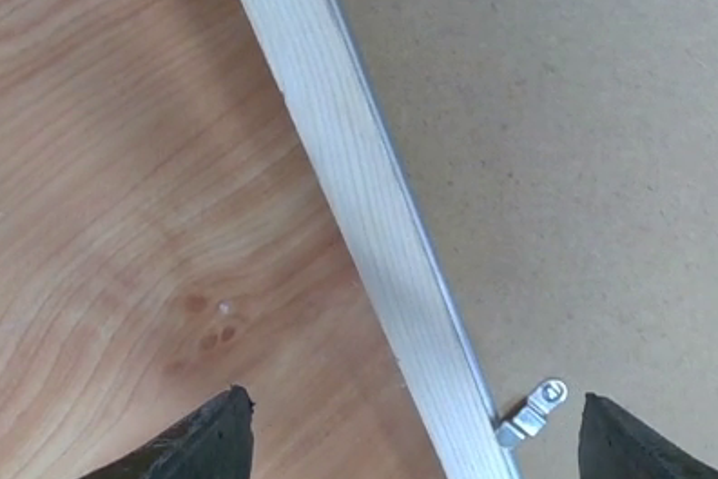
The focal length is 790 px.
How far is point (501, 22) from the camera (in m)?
0.175
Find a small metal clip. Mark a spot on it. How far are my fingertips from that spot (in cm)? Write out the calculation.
Where the fingertips would meet: pixel (412, 409), depth ≈ 14.9 cm
Small metal clip: pixel (521, 427), depth ≈ 20.9 cm
Ahead = object depth - fingertip depth = 20.9 - 14.9 = 6.0 cm
Right of the fingertips ≈ 2.8 cm
Down from the fingertips ≈ 1.2 cm
Total distance = √(ahead² + right² + down²) = √(6.0² + 2.8² + 1.2²) = 6.7 cm
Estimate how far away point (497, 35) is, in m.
0.176
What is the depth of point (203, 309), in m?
0.199
